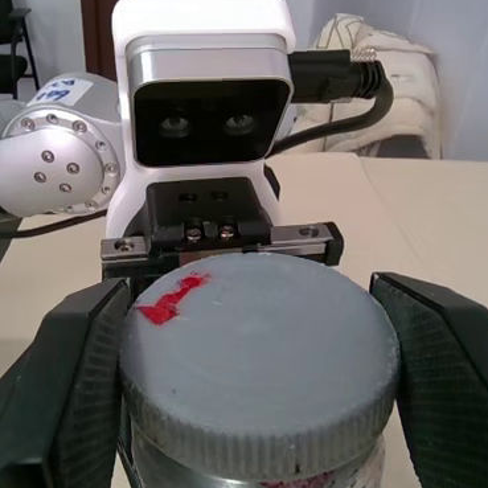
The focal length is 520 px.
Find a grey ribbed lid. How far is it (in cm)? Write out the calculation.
Position in the image: (262, 357)
Opposite edges: (122, 366), (397, 366)
Apparent size = 397 − 122 = 275 px
Physical size ≈ 4.4 cm
Distance from the camera = focal length × physical size / apparent size = 520 × 4.4 / 275 = 8.3 cm
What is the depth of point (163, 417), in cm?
7.5
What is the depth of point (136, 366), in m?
0.083
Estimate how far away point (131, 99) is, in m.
0.128
